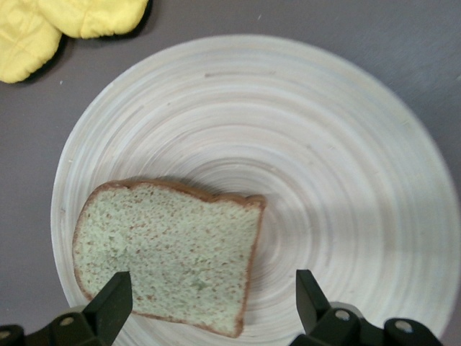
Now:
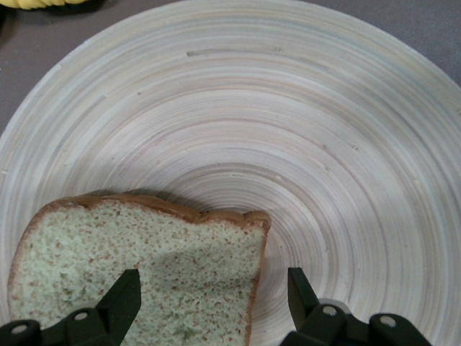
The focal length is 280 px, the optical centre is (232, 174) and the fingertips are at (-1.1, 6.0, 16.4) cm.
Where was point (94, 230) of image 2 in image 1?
[134, 205]
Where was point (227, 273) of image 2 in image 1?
[232, 241]
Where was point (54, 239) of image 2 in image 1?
[105, 211]
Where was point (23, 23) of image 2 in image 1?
[80, 46]
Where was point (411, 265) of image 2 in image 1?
[374, 240]
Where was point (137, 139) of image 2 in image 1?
[166, 138]
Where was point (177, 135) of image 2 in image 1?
[196, 135]
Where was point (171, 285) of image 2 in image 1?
[190, 248]
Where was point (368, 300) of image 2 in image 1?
[342, 267]
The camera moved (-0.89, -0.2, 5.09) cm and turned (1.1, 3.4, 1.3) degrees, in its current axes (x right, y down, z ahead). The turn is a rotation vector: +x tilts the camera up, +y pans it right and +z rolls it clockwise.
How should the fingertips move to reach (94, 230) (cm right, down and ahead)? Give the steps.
Same point in image 1: (134, 205)
Lens distortion: small
Without the rotation = (134, 205) rotated by (-1.1, -3.4, -1.3) degrees = (115, 214)
Disparity in x = 115 - 94 = 21 px
Pixels from centre = 115 - 232 = -117 px
Depth = (focal length * move right - pixels from centre * move ahead) / disparity = (280 * (-0.89) - (-117) * 5.09) / 21 = (-249.2 - (-595.53)) / 21 = 346.33 / 21 = 16.5 cm
Right of the camera = (x - centre x) * depth / focal length = (94 - 232) * 16.5 / 280 = -8.1 cm
Down from the camera = (y - centre y) * depth / focal length = (230 - 174) * 16.5 / 280 = 3.3 cm
From the fingertips = (right, down, depth) - fingertips = (-8.1, 3.3, 16.5) - (-1.1, 6.0, 16.4) = (-7.0, -2.7, 0.1) cm
Between the fingers? no
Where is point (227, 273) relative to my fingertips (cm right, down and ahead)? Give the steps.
Same point in image 1: (232, 241)
Lens distortion: small
Without the rotation = (232, 241) rotated by (-1.1, -3.4, -1.3) degrees = (217, 247)
Disparity in y = 247 - 273 = -26 px
Pixels from centre = 247 - 174 = 73 px
Depth = (focal length * move down - pixels from centre * move ahead) / disparity = (280 * (-0.2) - 73 * 5.09) / (-26) = (-56 - 371.57) / (-26) = -427.57 / (-26) = 16.4 cm
Right of the camera = (x - centre x) * depth / focal length = (227 - 232) * 16.4 / 280 = -0.3 cm
Down from the camera = (y - centre y) * depth / focal length = (273 - 174) * 16.4 / 280 = 5.8 cm
From the fingertips = (right, down, depth) - fingertips = (-0.3, 5.8, 16.4) - (-1.1, 6.0, 16.4) = (0.8, -0.2, 0.0) cm
Between the fingers? yes
